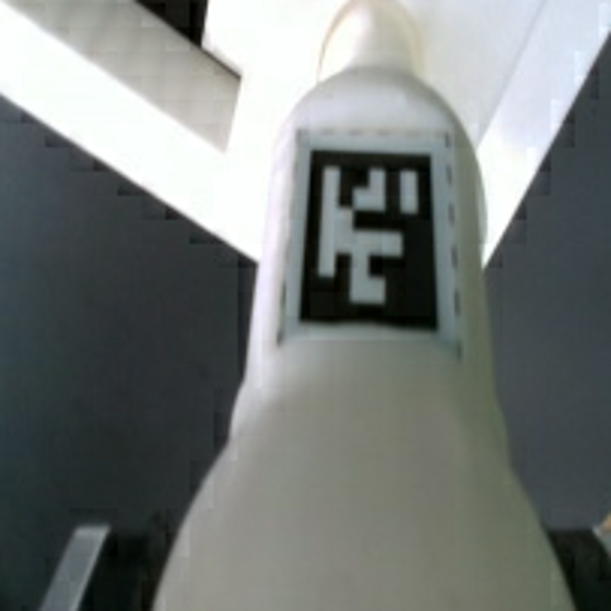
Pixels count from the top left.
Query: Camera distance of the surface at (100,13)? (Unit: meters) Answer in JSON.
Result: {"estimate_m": 0.161}
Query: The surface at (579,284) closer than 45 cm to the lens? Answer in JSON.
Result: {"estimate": true}
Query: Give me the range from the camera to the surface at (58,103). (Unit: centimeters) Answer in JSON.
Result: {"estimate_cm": 15.7}
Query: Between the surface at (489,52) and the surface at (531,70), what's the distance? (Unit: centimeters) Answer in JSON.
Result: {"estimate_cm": 1.3}
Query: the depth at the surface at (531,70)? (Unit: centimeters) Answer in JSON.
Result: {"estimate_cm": 14.1}
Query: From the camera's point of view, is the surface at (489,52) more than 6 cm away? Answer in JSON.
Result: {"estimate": true}
